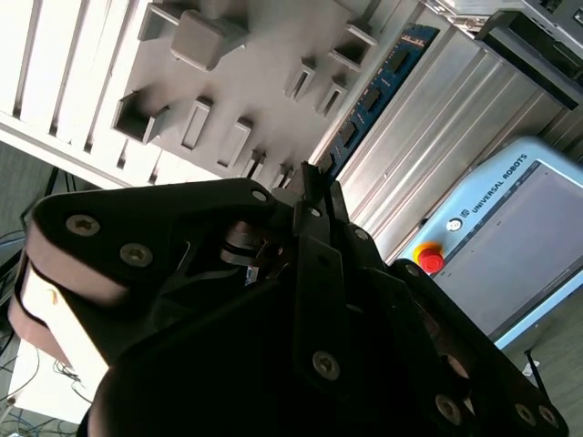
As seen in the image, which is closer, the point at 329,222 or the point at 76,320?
the point at 76,320

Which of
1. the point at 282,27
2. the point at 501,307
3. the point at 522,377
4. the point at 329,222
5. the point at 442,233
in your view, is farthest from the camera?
the point at 501,307

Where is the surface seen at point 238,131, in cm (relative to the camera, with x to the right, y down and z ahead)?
(-5.6, -9.0, 38.6)

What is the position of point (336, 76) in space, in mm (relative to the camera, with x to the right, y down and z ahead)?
(47, -140, 364)

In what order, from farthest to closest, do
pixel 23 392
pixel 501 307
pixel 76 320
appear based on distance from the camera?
pixel 23 392 > pixel 501 307 > pixel 76 320

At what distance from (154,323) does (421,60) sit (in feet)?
1.22

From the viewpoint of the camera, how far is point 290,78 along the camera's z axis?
1.204ft

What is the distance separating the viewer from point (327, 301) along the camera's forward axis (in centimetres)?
8.4

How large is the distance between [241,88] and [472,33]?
22.3 cm

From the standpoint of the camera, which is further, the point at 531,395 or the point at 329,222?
the point at 329,222

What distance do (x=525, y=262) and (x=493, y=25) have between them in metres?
0.34

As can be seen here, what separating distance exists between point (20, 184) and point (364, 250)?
64.21 inches

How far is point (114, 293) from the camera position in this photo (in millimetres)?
70

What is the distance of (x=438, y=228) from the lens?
1.383ft

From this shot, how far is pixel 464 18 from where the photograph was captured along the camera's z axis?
294mm

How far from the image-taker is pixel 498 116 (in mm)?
388

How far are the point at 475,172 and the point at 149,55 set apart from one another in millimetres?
361

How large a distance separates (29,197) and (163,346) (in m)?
1.66

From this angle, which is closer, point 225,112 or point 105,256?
point 105,256

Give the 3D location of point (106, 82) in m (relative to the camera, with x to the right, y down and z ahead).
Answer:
(-0.195, -0.141, 0.378)

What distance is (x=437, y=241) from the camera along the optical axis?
0.43 metres

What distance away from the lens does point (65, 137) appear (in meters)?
0.41

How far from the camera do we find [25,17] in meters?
0.35
